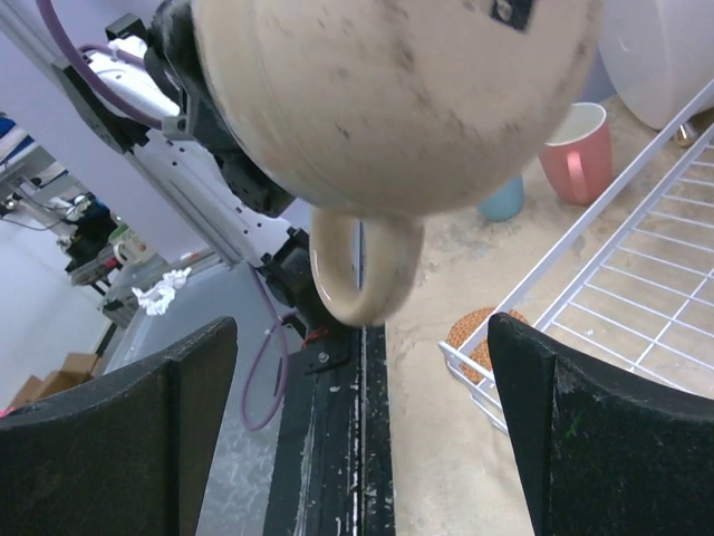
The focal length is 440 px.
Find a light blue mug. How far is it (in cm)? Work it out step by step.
Position in the image: (502, 206)
Opposite edges: (486, 217), (523, 189)
Size in the image = √((523 − 486)² + (217 − 189)²) = 46 px
True size ≈ 6.1 cm
Distance = focal length × true size / size in the image = 440 × 6.1 / 46 = 58.3 cm
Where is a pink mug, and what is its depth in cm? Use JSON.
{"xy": [576, 159], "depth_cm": 48.1}
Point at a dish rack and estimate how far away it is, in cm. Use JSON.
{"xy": [636, 309], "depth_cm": 42.6}
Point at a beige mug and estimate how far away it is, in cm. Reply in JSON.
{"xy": [391, 112], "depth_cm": 8.6}
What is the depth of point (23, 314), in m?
2.687
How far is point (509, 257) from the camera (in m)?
0.559
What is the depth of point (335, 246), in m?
0.156
